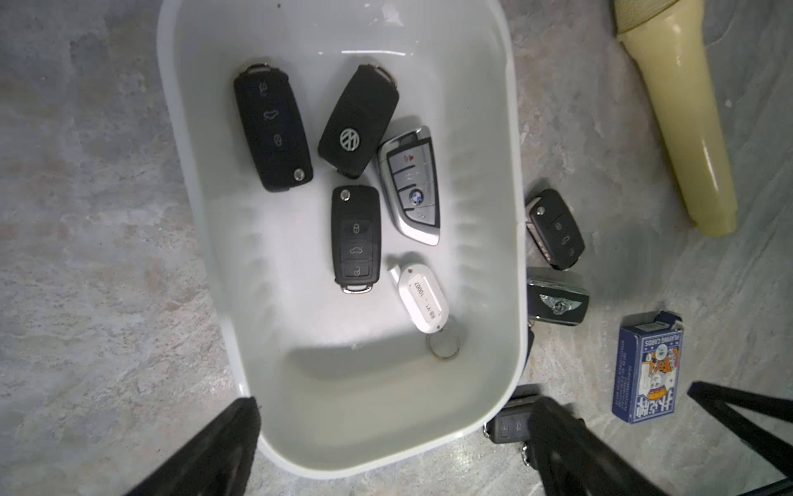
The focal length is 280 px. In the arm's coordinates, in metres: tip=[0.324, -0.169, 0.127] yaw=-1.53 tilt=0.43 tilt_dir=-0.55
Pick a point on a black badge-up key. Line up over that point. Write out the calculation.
Black badge-up key: at (356, 200)
Where the gripper would land: (353, 304)
Offset right in the image ≈ 0.002 m
Offset up in the image ≈ 0.071 m
Image right, in the arm's axes = (cos(yaw), sin(yaw)) = (cos(-1.53), sin(-1.53)) = (0.041, -0.999)
Image up, in the arm's axes = (-sin(yaw), cos(yaw)) = (0.999, 0.041)
Move = offset right * image right + offset up * image up = 0.002 * (0.041, -0.999) + 0.071 * (0.999, 0.041) = (0.071, 0.001) m
Goal = tip + move = (0.324, -0.169) + (0.071, 0.001) = (0.395, -0.168) m
Distance to move = sqrt(0.071^2 + 0.001^2) = 0.071 m
Already lined up (within 0.02 m)? 0.071 >= 0.02, so no
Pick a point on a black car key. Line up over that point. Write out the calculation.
Black car key: at (262, 90)
Where the gripper would land: (353, 304)
Offset right in the image ≈ -0.053 m
Offset up in the image ≈ 0.130 m
Image right, in the arm's axes = (cos(yaw), sin(yaw)) = (cos(-1.53), sin(-1.53)) = (0.041, -0.999)
Image up, in the arm's axes = (-sin(yaw), cos(yaw)) = (0.999, 0.041)
Move = offset right * image right + offset up * image up = -0.053 * (0.041, -0.999) + 0.130 * (0.999, 0.041) = (0.128, 0.058) m
Goal = tip + move = (0.324, -0.169) + (0.128, 0.058) = (0.452, -0.111) m
Distance to move = sqrt(0.128^2 + 0.058^2) = 0.141 m
Already lined up (within 0.02 m)? 0.141 >= 0.02, so no
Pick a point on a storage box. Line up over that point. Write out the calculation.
Storage box: at (651, 343)
Where the gripper would land: (353, 304)
Offset right in the image ≈ 0.285 m
Offset up in the image ≈ -0.055 m
Image right, in the arm's axes = (cos(yaw), sin(yaw)) = (cos(-1.53), sin(-1.53)) = (0.041, -0.999)
Image up, in the arm's axes = (-sin(yaw), cos(yaw)) = (0.999, 0.041)
Move = offset right * image right + offset up * image up = 0.285 * (0.041, -0.999) + (-0.055) * (0.999, 0.041) = (-0.043, -0.287) m
Goal = tip + move = (0.324, -0.169) + (-0.043, -0.287) = (0.281, -0.456) m
Distance to move = sqrt((-0.043)^2 + (-0.287)^2) = 0.290 m
Already lined up (within 0.02 m)? 0.290 >= 0.02, so no
